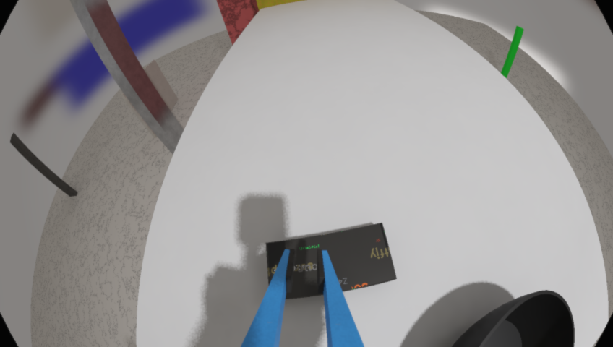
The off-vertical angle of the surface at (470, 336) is 12 degrees.
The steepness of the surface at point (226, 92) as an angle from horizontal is 0 degrees.
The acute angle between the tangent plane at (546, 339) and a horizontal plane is 73 degrees.
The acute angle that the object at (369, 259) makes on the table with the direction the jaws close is 8 degrees.
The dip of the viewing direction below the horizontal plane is 55 degrees.
